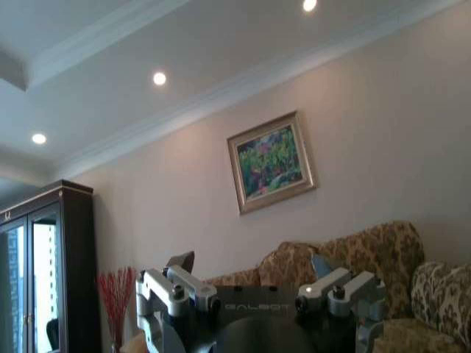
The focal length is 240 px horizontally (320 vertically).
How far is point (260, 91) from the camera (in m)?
2.697
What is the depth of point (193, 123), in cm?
284.1
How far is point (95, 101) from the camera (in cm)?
249.2
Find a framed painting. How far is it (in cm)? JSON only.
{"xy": [271, 161], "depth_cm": 254.1}
